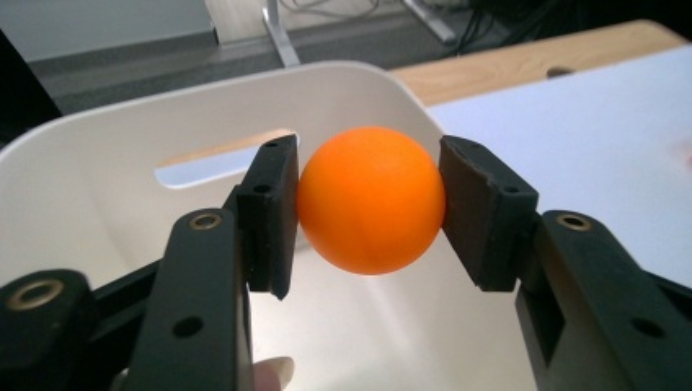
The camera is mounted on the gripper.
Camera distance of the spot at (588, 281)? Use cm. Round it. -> 6 centimeters
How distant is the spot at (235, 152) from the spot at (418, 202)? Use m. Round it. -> 0.29 meters
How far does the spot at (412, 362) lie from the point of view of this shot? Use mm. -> 237 millimeters
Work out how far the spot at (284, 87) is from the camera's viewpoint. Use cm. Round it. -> 19 centimeters
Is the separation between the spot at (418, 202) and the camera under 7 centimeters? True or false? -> False
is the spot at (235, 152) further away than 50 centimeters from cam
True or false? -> False
